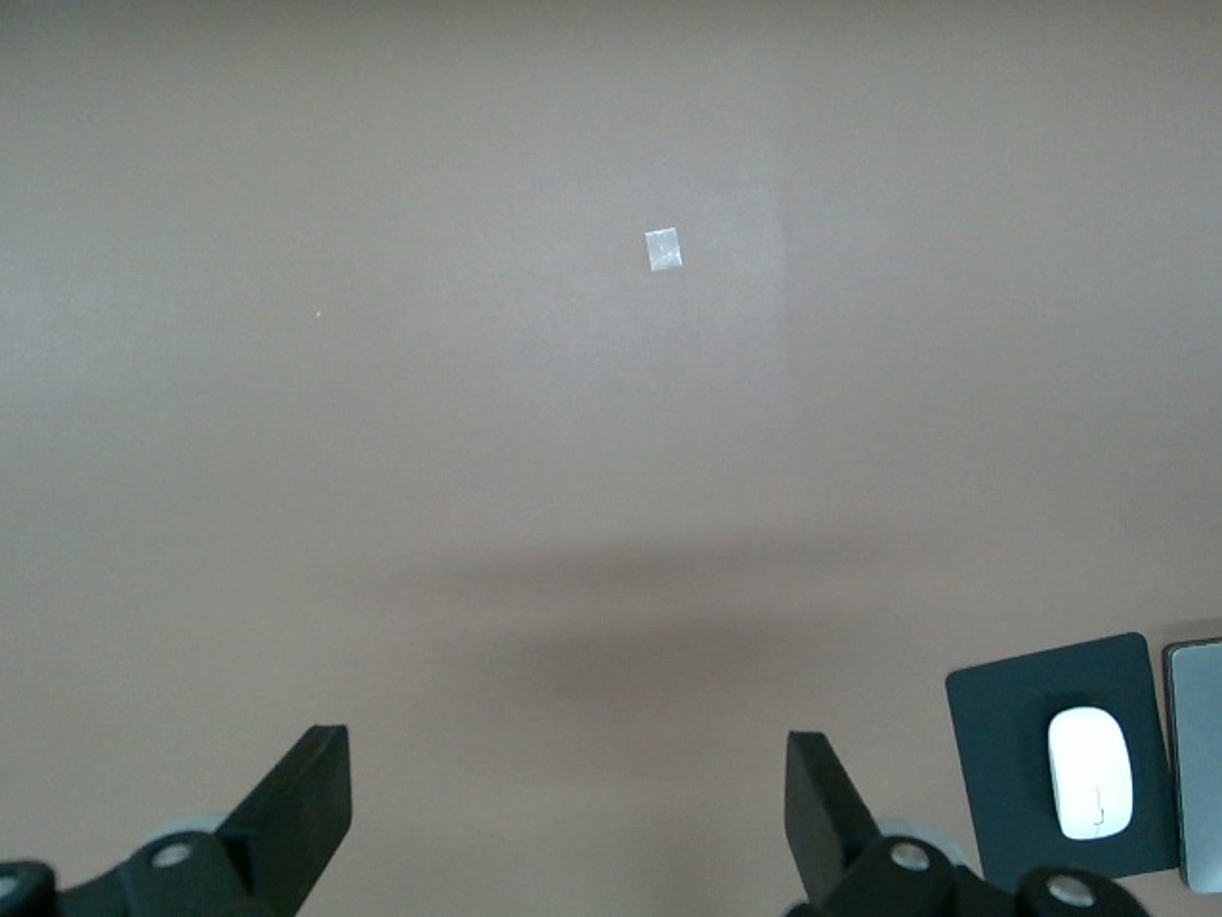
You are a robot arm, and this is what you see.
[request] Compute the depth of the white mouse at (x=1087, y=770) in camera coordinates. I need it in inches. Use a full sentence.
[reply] Measured from the camera, the white mouse at (x=1087, y=770) is 22.9in away.
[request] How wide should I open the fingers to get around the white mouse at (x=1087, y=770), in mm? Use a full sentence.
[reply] Edge to edge, the white mouse at (x=1087, y=770) spans 60mm.
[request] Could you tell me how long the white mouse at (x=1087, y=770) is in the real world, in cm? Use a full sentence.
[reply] The longest visible dimension of the white mouse at (x=1087, y=770) is 10.6cm.
